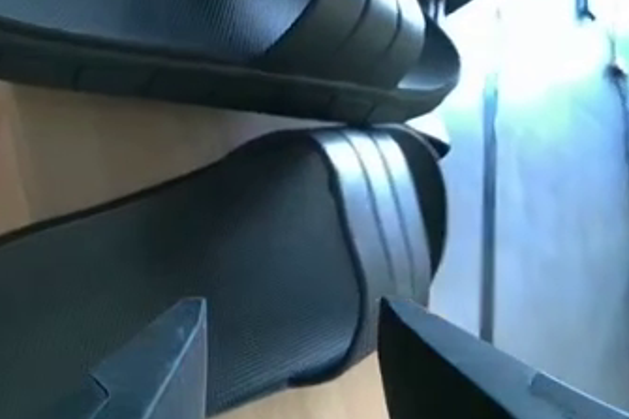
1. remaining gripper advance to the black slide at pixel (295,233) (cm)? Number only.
11.1
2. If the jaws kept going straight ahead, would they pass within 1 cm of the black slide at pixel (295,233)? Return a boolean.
false
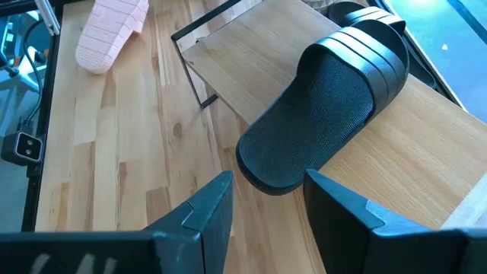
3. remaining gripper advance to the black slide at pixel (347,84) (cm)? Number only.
14.9
